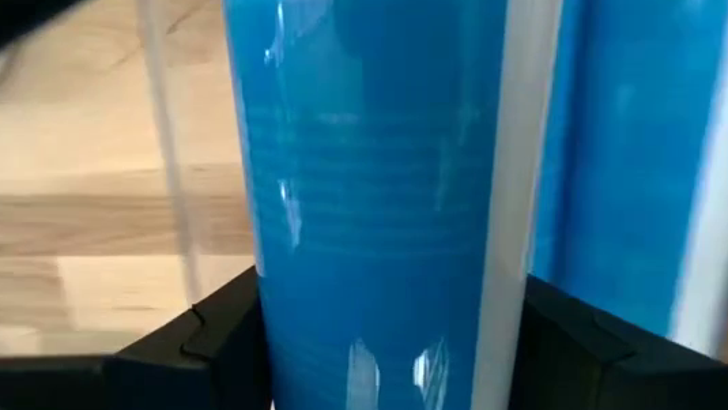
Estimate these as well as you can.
Camera-to-spot at 18,303 range? Report lengths in inches.
10
How far does the spot at 214,93 lie from the point of view of this shot? Report lengths in inches.
8
How far is the spot at 214,93 located from the spot at 298,232? Report lengths in inches.
6
Depth estimate for the spot at 298,232, please. Report lengths in inches.
3
